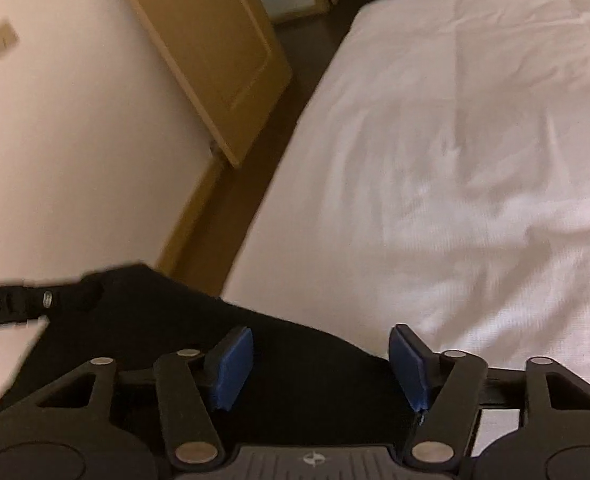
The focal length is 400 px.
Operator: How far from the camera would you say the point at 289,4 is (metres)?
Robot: Around 2.731 metres.
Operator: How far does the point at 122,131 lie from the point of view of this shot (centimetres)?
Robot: It's 124.5 centimetres away.
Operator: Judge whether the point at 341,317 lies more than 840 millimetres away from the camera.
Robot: No
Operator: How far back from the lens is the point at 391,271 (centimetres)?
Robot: 39.8 centimetres, roughly.
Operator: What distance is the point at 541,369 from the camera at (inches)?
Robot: 3.1 inches or so.
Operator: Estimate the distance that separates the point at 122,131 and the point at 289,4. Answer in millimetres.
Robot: Approximately 2156 millimetres.
